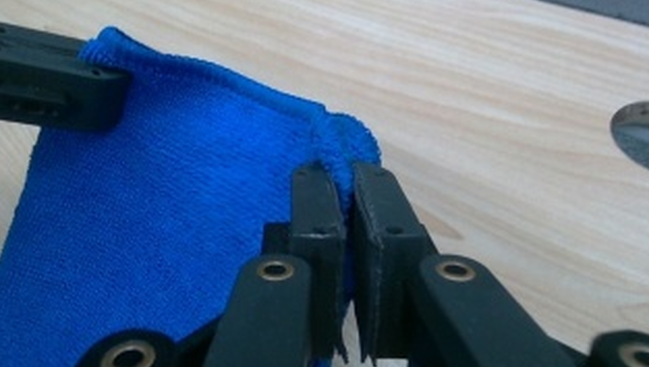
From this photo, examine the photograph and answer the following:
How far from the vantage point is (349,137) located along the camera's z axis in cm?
12.2

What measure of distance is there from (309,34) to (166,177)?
7.46 inches

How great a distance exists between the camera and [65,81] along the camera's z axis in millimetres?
124

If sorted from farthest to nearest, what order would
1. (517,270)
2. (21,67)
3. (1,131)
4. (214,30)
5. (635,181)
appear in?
(214,30), (1,131), (635,181), (517,270), (21,67)

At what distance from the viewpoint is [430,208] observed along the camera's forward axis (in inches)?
8.47

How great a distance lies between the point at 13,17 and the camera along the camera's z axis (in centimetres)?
33.3

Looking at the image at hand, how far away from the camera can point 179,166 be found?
13.6 cm

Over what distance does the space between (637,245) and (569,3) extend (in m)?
1.227

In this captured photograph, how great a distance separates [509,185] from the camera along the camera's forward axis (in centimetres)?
22.0

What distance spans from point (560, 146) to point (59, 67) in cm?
22.2

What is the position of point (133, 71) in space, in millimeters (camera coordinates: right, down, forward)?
(-63, -37, 145)

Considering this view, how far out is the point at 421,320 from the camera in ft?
0.234

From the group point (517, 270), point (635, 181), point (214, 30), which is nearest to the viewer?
point (517, 270)

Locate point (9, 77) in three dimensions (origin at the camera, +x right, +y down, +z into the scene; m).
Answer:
(-0.093, -0.031, 0.127)

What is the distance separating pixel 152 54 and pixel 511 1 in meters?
0.251

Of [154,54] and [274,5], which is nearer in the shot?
[154,54]

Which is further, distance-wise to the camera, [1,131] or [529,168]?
[1,131]

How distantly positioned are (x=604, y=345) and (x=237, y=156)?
0.097 meters

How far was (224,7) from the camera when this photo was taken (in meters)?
0.320

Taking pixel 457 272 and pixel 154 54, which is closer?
pixel 457 272

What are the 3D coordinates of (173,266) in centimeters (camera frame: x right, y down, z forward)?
(-4.3, 2.4, 12.7)

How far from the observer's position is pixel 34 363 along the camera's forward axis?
0.122 meters

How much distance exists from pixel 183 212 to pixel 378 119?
0.144m
